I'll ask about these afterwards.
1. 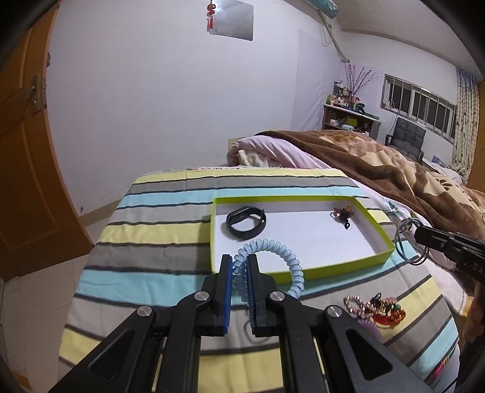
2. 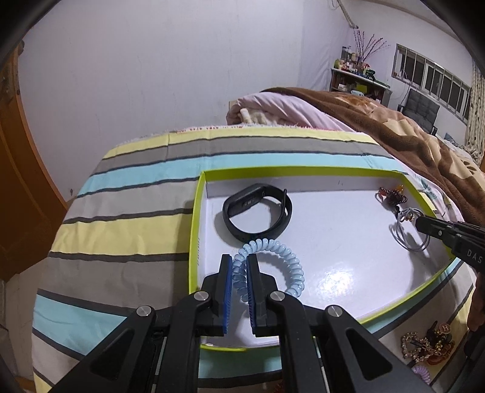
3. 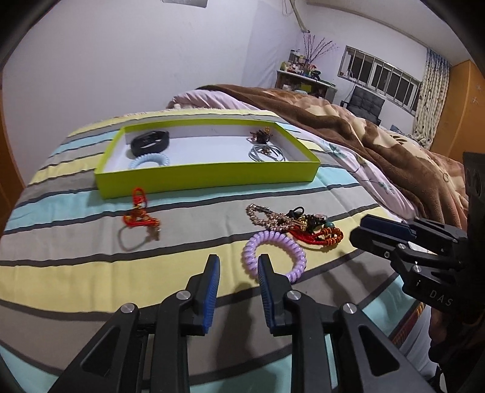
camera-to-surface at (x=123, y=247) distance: 13.7 centimetres
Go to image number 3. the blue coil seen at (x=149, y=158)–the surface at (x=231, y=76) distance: 176.6 centimetres
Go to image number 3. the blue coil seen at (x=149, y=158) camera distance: 22.4 centimetres
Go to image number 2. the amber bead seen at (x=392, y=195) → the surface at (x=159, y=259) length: 27.4 centimetres
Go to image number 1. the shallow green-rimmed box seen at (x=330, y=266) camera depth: 19.8 centimetres
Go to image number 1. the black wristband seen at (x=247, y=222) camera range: 30.3 centimetres
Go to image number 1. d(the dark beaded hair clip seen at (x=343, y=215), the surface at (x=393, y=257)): 12.8 centimetres
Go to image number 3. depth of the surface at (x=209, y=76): 129.6 centimetres
